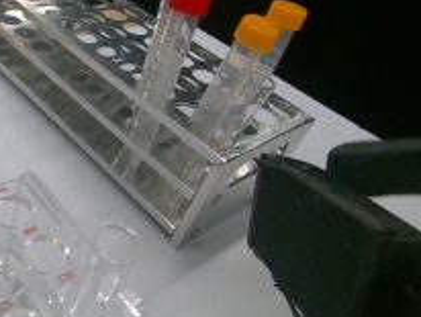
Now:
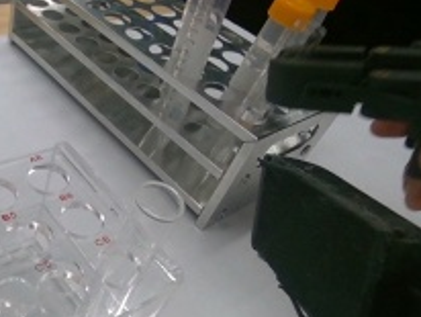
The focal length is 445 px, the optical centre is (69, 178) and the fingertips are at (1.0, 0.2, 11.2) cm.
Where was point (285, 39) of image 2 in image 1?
[252, 61]
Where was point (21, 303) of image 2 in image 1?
out of view
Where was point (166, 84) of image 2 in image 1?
[136, 105]
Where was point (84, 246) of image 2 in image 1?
[49, 282]
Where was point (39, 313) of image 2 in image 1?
out of view
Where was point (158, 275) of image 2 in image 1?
[122, 309]
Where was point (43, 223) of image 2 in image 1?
[7, 259]
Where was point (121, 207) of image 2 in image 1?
[86, 239]
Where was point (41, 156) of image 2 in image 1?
[7, 187]
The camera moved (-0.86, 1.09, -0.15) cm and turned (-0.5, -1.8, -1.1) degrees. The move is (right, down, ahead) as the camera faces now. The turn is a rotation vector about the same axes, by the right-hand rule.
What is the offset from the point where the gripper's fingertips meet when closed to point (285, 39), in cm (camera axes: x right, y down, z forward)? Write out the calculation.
In image 1: (252, 61)
Lens distortion: small
Without the rotation = (252, 61) rotated by (0.5, 1.8, 1.1) degrees = (271, 59)
Disparity in y = 59 - 39 = 20 px
Pixels from centre = 59 - 178 = -119 px
Depth = (focal length * move down - pixels from centre * move ahead) / disparity = (445 * 1.09 - (-119) * (-0.15)) / 20 = (485.05 - 17.85) / 20 = 467.2 / 20 = 23.4 cm
Right of the camera = (x - centre x) * depth / focal length = (285 - 69) * 23.4 / 445 = 11.4 cm
Down from the camera = (y - centre y) * depth / focal length = (39 - 178) * 23.4 / 445 = -7.3 cm
From the fingertips = (right, down, depth) - fingertips = (11.4, -7.3, 23.4) - (1.0, 0.2, 11.2) = (10.4, -7.5, 12.2) cm
Would the fingertips close on that exact spot? no
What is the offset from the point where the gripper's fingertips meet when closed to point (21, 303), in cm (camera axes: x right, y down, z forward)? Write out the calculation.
In image 1: out of view, so can't triangulate
Depth by eye ≈ 13.9 cm
Right of the camera = (x - centre x) * depth / focal length = (21 - 69) * 13.9 / 445 = -1.5 cm
Down from the camera = (y - centre y) * depth / focal length = (303 - 178) * 13.9 / 445 = 3.9 cm
From the fingertips = (right, down, depth) - fingertips = (-1.5, 3.9, 13.9) - (1.0, 0.2, 11.2) = (-2.5, 3.7, 2.7) cm
Would the fingertips close on that exact spot? no
